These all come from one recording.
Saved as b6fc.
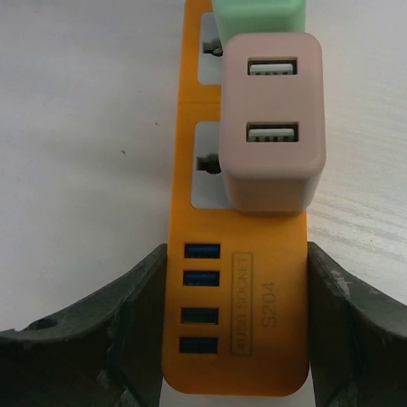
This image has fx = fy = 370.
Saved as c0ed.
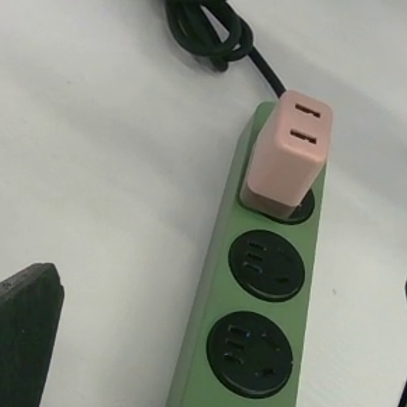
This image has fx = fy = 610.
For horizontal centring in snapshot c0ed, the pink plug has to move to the left.
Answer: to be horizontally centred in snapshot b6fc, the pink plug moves left.
